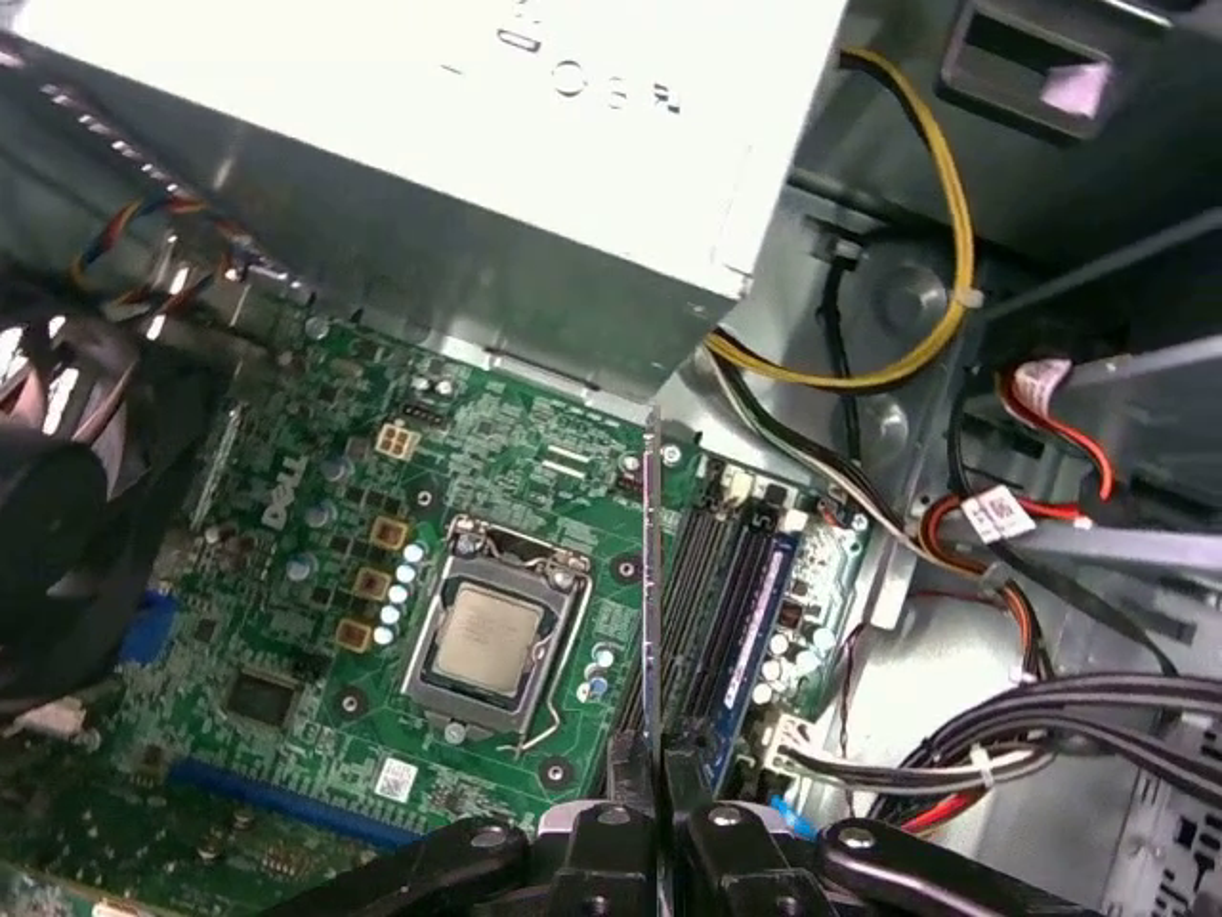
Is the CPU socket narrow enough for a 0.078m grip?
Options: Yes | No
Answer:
Yes
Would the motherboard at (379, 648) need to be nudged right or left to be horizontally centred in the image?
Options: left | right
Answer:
right
